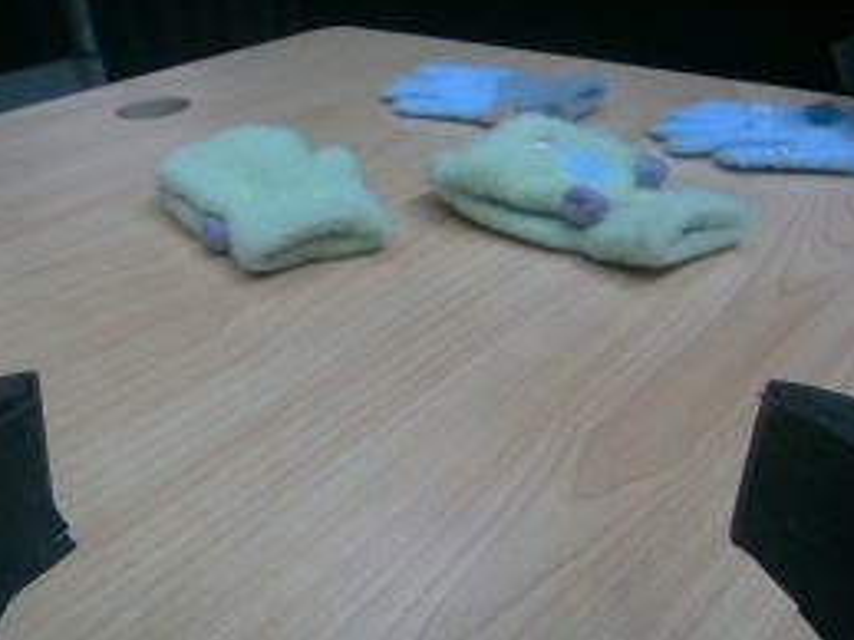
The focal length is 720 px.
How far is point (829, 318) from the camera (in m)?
0.228
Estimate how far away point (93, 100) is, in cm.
50.3
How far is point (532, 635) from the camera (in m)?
0.145
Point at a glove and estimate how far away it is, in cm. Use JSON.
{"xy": [479, 94], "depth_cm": 41.8}
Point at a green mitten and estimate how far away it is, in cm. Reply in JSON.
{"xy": [272, 202], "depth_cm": 28.4}
